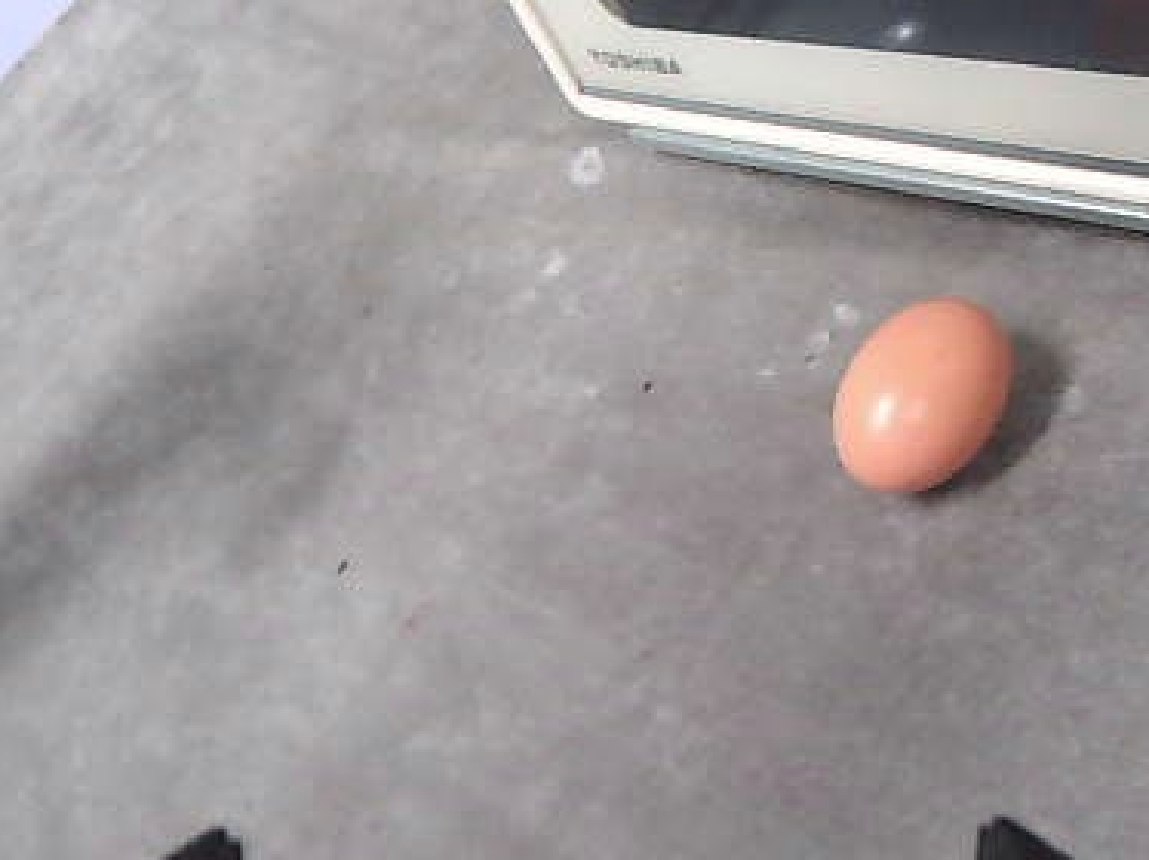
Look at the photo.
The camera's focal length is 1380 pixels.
Prompt: Could you tell me the width of the egg, in mm?
Response: I'd say 43 millimetres.

